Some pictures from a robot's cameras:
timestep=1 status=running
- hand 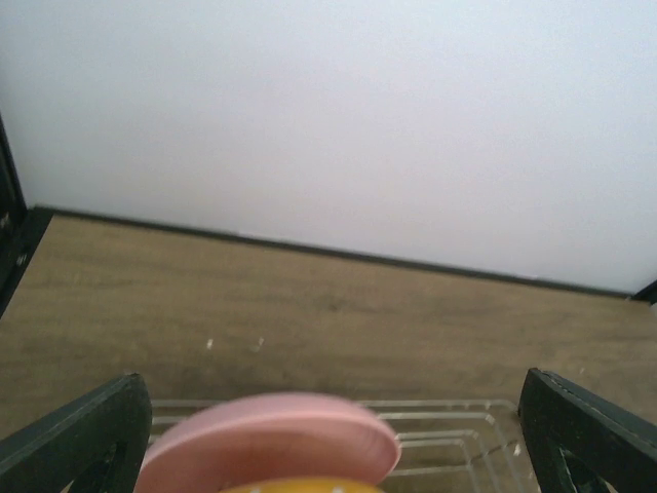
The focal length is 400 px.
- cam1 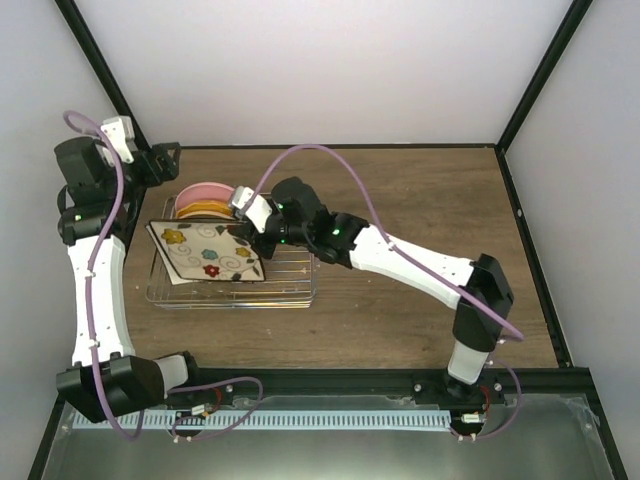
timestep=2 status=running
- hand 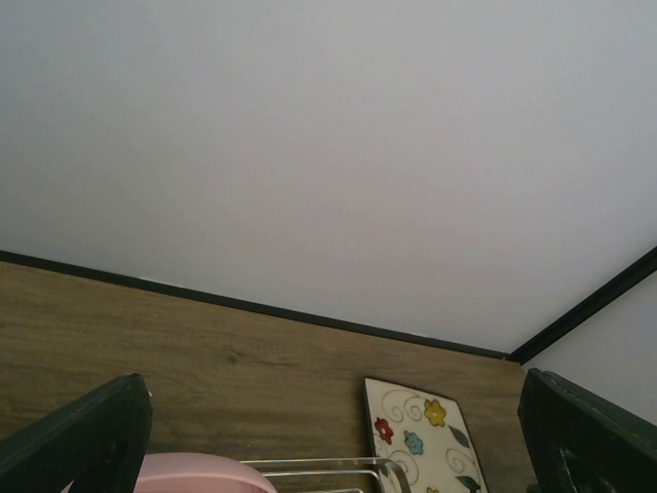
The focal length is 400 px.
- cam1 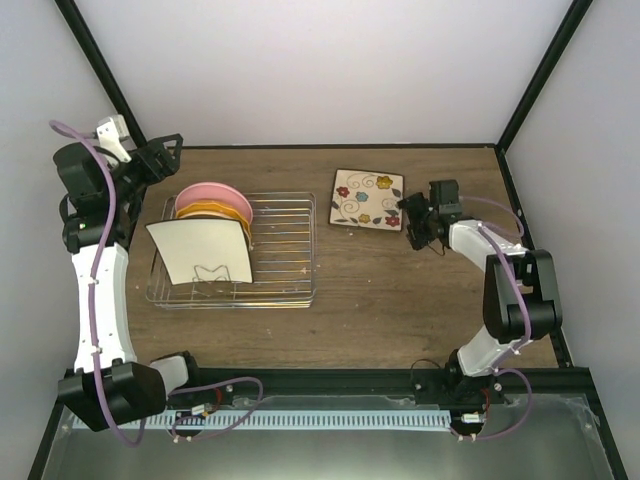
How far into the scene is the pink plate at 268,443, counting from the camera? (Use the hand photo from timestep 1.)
About 311 millimeters
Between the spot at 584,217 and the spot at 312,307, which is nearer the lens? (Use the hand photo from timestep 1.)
The spot at 312,307
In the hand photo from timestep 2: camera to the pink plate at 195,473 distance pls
About 243 millimeters
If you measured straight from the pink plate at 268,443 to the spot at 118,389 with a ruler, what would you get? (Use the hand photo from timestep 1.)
About 260 millimeters
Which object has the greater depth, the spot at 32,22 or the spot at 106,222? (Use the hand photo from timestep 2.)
The spot at 106,222
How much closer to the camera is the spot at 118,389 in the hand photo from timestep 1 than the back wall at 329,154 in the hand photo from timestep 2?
438 millimeters
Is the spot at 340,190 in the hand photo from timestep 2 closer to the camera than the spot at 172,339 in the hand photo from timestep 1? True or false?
False
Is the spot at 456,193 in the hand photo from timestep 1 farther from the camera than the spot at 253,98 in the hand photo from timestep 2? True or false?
True
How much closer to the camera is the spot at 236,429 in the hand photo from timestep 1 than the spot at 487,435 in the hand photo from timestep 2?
435 millimeters
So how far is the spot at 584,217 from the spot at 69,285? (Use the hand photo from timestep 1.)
About 777 millimeters
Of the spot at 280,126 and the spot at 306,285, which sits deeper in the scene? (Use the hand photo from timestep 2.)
The spot at 306,285
